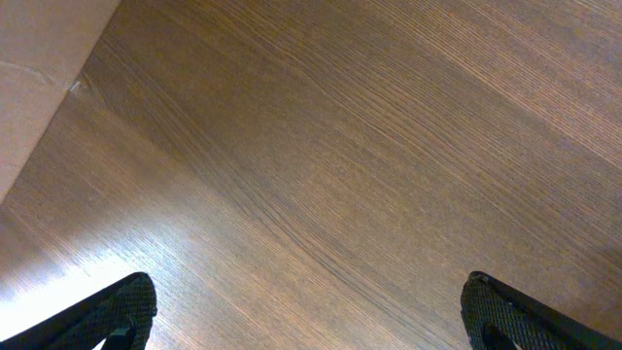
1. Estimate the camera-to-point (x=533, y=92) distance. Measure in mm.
328 mm
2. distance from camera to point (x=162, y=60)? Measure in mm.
402 mm
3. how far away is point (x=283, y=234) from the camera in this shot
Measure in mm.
376 mm
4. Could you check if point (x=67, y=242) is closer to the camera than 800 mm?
yes
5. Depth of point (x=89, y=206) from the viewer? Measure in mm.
425 mm
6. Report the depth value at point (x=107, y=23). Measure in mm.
417 mm
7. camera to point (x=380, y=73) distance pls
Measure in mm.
355 mm
